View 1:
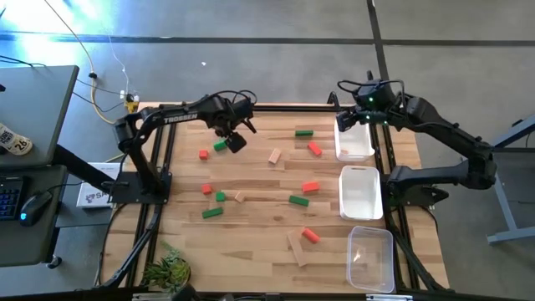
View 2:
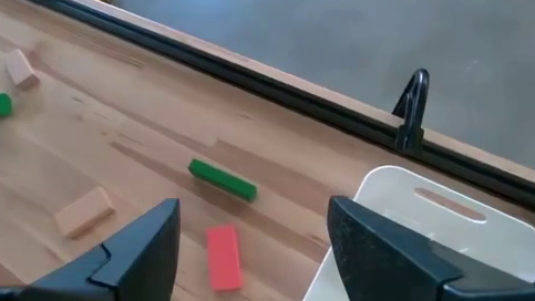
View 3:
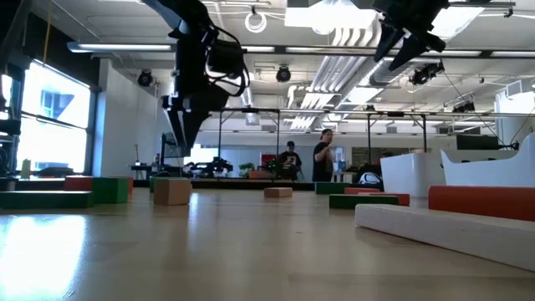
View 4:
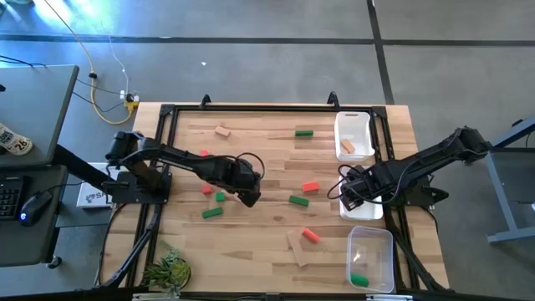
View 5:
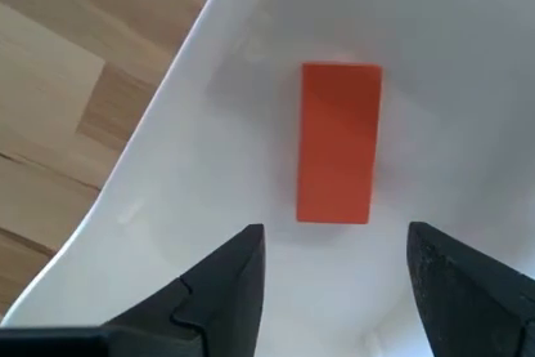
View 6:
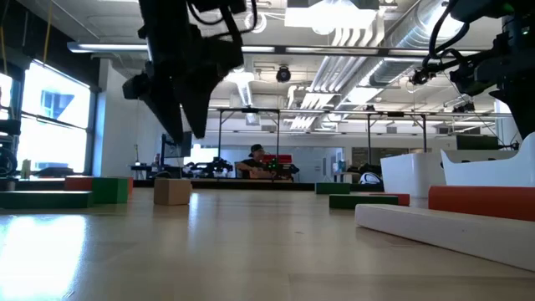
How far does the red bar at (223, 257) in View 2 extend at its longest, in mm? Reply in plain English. At full length, the red bar at (223, 257) in View 2 measures close to 64 millimeters.
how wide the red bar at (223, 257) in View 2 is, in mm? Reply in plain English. Width-wise, the red bar at (223, 257) in View 2 comes in at 31 millimeters.
